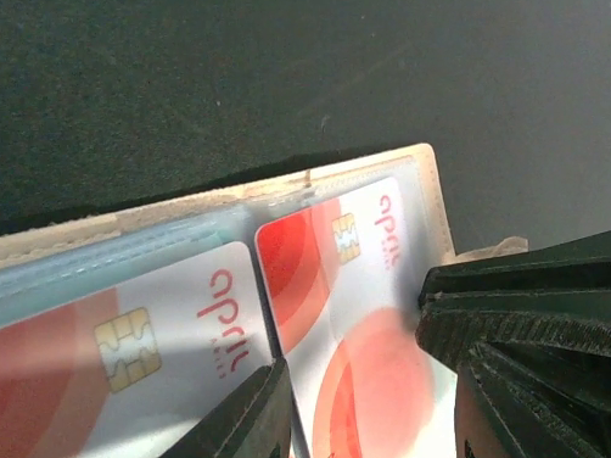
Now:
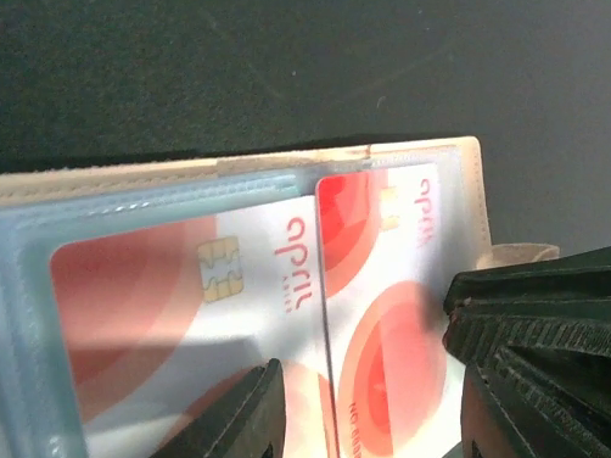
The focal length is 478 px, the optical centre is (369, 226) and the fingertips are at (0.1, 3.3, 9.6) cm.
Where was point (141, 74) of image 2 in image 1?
[23, 128]
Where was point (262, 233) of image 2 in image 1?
[178, 296]
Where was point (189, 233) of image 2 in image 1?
[81, 314]
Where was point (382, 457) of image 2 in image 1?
out of view
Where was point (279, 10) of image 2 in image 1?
[193, 34]
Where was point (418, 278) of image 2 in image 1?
[389, 302]
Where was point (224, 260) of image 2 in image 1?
[132, 337]
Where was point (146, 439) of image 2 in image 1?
out of view
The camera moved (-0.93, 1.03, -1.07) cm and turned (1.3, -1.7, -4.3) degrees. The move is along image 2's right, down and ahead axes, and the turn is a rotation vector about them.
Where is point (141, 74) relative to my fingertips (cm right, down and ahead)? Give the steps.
Same point in image 1: (23, 128)
Lens distortion: small
With the camera's turn undone = (23, 128) rotated by (-1.3, 1.7, 4.3) degrees = (53, 117)
Disparity in x = 53 − 141 = -88 px
Pixels from centre = 53 − 369 = -316 px
Depth = (focal length × move right − pixels from centre × move ahead) / disparity = (478 × (-0.93) − (-316) × (-1.07)) / (-88) = (-444.54 − 338.12) / (-88) = -782.66 / (-88) = 8.9 cm
Right of the camera = (x − centre x) × depth / focal length = (141 − 369) × 8.9 / 478 = -4.2 cm
Down from the camera = (y − centre y) × depth / focal length = (74 − 226) × 8.9 / 478 = -2.8 cm
From the fingertips = (right, down, depth) − fingertips = (-4.2, -2.8, 8.9) − (0.1, 3.3, 9.6) = (-4.3, -6.1, -0.7) cm
Between the fingers? no
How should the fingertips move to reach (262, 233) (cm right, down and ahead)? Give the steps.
Same point in image 1: (178, 296)
Lens distortion: small
With the camera's turn undone = (178, 296) rotated by (-1.3, 1.7, 4.3) degrees = (189, 292)
Disparity in x = 189 − 262 = -73 px
Pixels from centre = 189 − 369 = -180 px
Depth = (focal length × move right − pixels from centre × move ahead) / disparity = (478 × (-0.93) − (-180) × (-1.07)) / (-73) = (-444.54 − 192.6) / (-73) = -637.14 / (-73) = 8.7 cm
Right of the camera = (x − centre x) × depth / focal length = (262 − 369) × 8.7 / 478 = -1.9 cm
Down from the camera = (y − centre y) × depth / focal length = (233 − 226) × 8.7 / 478 = 0.1 cm
From the fingertips = (right, down, depth) − fingertips = (-1.9, 0.1, 8.7) − (0.1, 3.3, 9.6) = (-2.0, -3.2, -0.9) cm
Between the fingers? no
